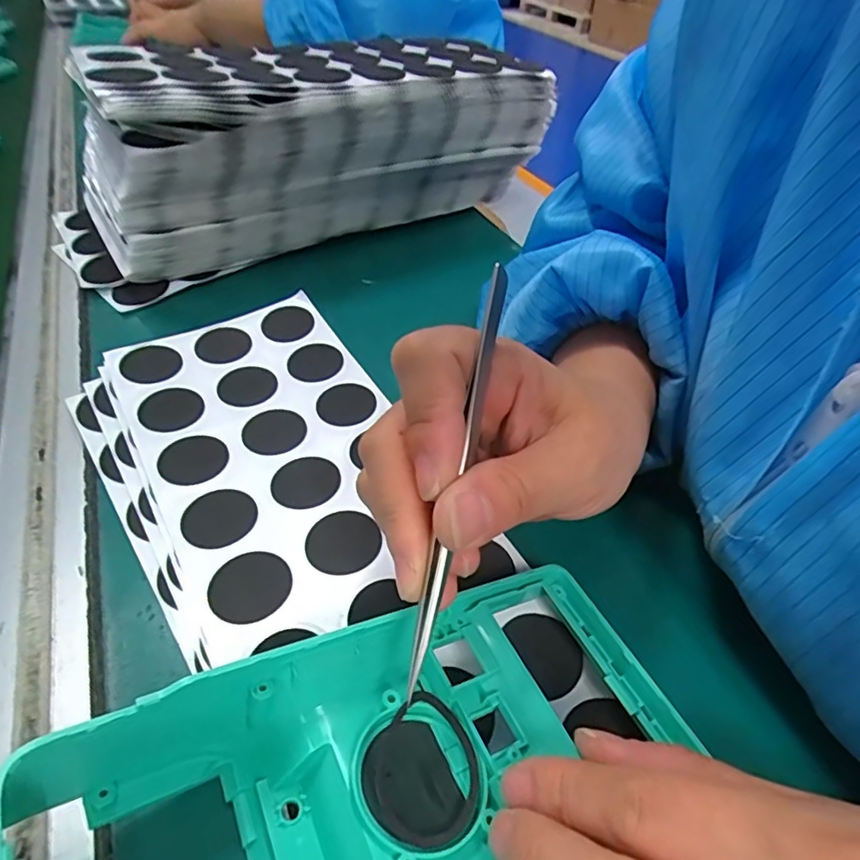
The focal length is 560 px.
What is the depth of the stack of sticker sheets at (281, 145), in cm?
38.5
